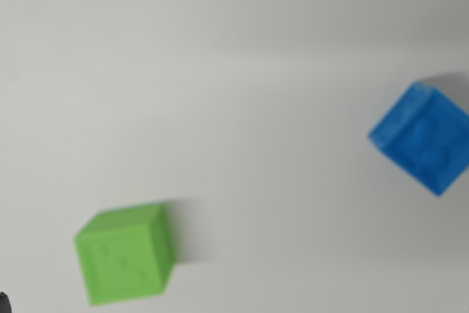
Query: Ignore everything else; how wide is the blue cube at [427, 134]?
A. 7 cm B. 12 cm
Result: A
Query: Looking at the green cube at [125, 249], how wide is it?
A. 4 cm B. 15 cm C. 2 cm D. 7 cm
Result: D
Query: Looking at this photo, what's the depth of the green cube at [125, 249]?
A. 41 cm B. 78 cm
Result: A
